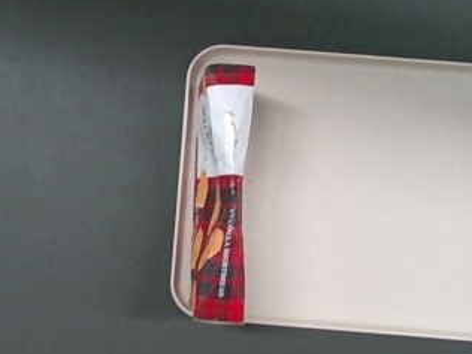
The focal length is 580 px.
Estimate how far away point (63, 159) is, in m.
0.57
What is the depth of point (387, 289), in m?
0.56
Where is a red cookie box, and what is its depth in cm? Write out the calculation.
Location: (223, 199)
Opposite edges: (216, 321), (226, 64)
Size in pixels = √((226 - 216)² + (321 - 64)²) = 257 px
Real size ≈ 20.9 cm
Depth = focal length · real size / size in pixels = 580 · 20.9 / 257 = 47.2 cm
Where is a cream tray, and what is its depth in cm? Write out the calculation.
Location: (404, 199)
Opposite edges: (365, 332), (386, 58)
Size in pixels = √((386 - 365)² + (332 - 58)²) = 275 px
Real size ≈ 26.7 cm
Depth = focal length · real size / size in pixels = 580 · 26.7 / 275 = 56.3 cm
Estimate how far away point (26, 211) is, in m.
0.58
